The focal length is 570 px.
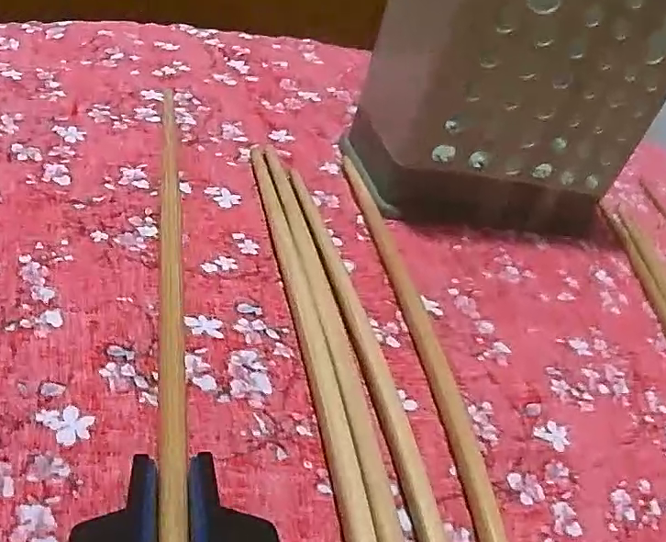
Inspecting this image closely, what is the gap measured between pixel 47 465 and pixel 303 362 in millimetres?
75

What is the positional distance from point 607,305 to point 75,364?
21.7cm

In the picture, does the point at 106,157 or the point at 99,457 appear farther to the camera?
the point at 106,157

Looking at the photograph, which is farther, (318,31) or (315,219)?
(318,31)

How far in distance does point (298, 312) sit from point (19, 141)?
12.9cm

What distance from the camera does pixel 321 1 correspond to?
1289mm

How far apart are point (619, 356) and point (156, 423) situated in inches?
7.16

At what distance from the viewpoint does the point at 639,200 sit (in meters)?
0.340

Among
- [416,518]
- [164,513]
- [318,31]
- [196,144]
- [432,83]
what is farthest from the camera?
[318,31]

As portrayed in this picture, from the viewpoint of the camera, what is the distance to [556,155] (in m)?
0.227

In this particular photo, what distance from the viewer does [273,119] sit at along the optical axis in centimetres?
25.0

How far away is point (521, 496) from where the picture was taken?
5.91 inches

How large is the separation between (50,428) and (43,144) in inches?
4.91

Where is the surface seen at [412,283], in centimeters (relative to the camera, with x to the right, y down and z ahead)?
(2.7, 0.4, 19.0)

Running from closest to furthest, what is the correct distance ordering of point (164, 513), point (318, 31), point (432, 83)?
point (164, 513), point (432, 83), point (318, 31)

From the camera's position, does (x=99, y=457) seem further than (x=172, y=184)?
No

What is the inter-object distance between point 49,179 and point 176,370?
0.096 meters

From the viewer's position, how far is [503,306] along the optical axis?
8.12 inches

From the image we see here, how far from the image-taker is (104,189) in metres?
0.185

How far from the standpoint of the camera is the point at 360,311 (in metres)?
0.174

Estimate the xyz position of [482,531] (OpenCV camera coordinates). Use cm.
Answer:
(4.3, 6.5, 13.5)

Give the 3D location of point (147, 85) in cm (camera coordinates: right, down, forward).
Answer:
(-8.2, -8.8, 24.5)

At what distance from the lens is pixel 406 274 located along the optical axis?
0.193 m
